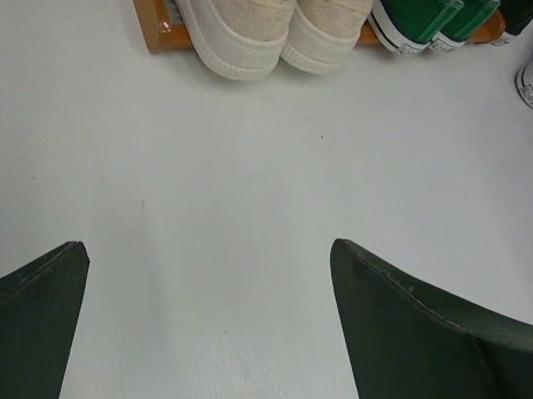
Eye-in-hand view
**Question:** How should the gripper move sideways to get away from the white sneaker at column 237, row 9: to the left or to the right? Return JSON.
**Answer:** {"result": "left"}

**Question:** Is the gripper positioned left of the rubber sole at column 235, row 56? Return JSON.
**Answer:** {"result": true}

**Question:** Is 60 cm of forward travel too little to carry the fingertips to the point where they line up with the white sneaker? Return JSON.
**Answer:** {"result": false}

